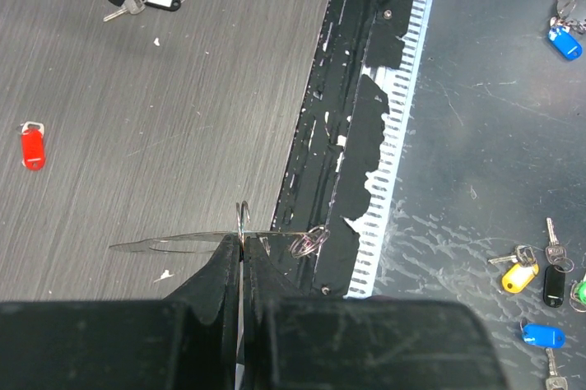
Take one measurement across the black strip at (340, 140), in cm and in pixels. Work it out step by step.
Real span ≈ 10.0 cm
Opposite edges: (296, 130), (378, 150)
Span in the image = √((378 − 296)² + (150 − 130)²) = 84 px
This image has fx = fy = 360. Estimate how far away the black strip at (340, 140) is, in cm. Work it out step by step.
Distance = focal length × real span ÷ span in the image = 360 × 10.0 ÷ 84 = 42.9 cm
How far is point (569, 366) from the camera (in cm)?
39.3
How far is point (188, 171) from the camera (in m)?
0.412
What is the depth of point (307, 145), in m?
0.422
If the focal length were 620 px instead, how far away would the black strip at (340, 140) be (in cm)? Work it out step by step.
Distance = focal length × real span ÷ span in the image = 620 × 10.0 ÷ 84 = 73.8 cm
